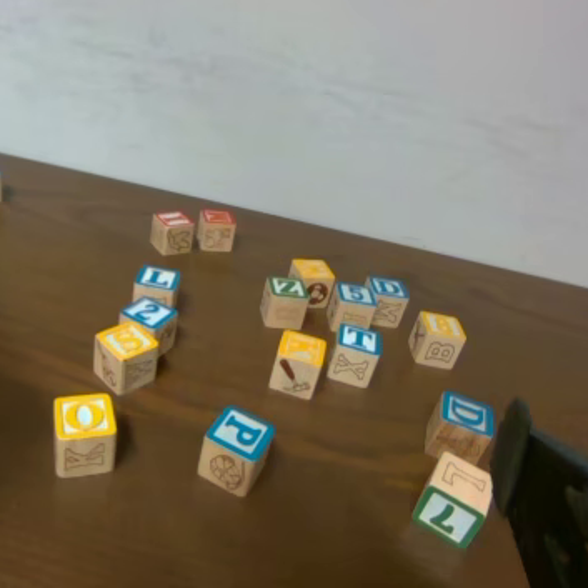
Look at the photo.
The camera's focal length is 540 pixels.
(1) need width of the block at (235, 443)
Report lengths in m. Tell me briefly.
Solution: The real width of the block at (235, 443) is roughly 0.033 m.
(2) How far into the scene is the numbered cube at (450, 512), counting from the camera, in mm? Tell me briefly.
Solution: The estimated depth of the numbered cube at (450, 512) from the camera is 282 mm.
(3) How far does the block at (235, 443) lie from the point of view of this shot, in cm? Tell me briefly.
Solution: The distance from the camera to the block at (235, 443) is 27.8 cm.
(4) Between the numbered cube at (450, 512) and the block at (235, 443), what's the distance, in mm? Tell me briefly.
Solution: The straight-line distance between the numbered cube at (450, 512) and the block at (235, 443) is 119 mm.
